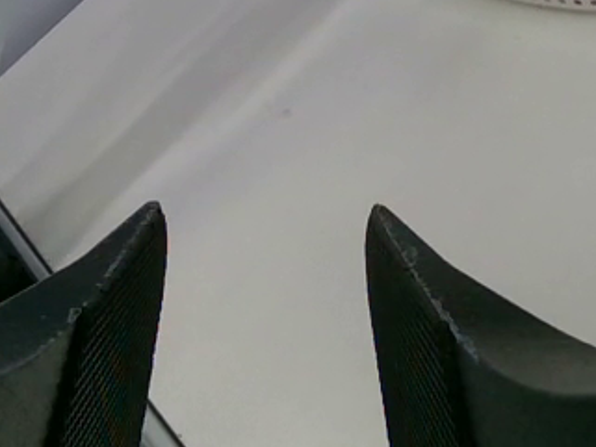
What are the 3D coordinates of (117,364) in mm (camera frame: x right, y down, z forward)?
(-24, 19, 100)

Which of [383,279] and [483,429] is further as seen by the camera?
[383,279]

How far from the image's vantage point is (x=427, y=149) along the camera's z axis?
1.631ft

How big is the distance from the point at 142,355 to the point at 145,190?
0.491m

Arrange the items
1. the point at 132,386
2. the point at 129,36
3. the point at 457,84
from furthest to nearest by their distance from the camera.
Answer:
the point at 129,36 > the point at 457,84 > the point at 132,386

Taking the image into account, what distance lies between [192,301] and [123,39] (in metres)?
0.342

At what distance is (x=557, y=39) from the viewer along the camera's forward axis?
0.497m

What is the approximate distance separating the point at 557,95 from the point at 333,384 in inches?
9.26

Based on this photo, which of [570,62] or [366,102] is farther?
[366,102]

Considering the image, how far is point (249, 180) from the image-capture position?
55.1 centimetres

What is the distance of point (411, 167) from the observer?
495 mm

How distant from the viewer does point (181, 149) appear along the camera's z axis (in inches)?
23.76

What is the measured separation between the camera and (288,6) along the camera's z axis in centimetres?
64.3

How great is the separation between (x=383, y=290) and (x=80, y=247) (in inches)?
20.00

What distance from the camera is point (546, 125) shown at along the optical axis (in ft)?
1.531

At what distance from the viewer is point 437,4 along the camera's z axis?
0.564 meters

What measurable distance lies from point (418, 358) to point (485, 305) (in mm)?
11

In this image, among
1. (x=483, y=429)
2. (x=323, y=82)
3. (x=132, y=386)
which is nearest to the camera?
(x=483, y=429)

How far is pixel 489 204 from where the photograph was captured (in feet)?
1.495

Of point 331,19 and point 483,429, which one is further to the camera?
point 331,19

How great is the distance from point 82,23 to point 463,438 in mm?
792

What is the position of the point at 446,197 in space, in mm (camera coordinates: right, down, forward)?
(95, -17, 471)

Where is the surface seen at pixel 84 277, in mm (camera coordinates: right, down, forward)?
(-30, 7, 103)
